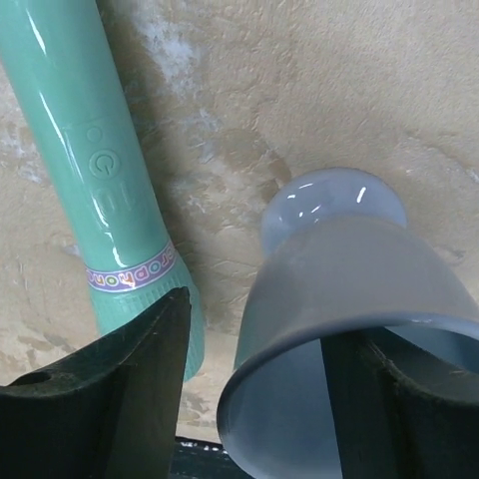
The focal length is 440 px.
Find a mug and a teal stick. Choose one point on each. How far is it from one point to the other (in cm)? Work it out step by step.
Mug: at (355, 269), depth ≈ 12.6 cm
Teal stick: at (91, 170), depth ≈ 14.3 cm
Offset in the image plane ≈ 9.0 cm
Depth offset = 14.3 − 12.6 = 1.7 cm
Straight-line distance = √(offset in the image plane² + depth offset²) = √(9.0² + 1.7²) = 9.2 cm
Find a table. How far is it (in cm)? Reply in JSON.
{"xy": [475, 100], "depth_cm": 16.1}
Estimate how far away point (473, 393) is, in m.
0.064
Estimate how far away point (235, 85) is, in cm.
16.0
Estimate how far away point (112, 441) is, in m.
0.070
